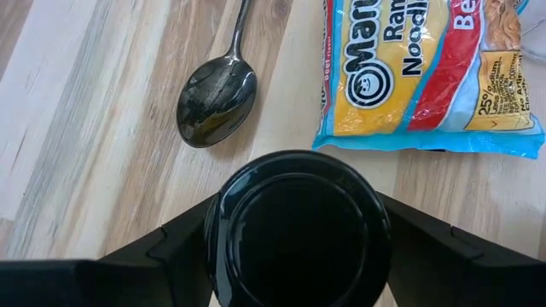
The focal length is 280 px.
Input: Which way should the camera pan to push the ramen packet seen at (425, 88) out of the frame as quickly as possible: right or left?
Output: Left
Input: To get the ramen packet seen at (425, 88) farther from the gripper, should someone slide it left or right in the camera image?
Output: Right
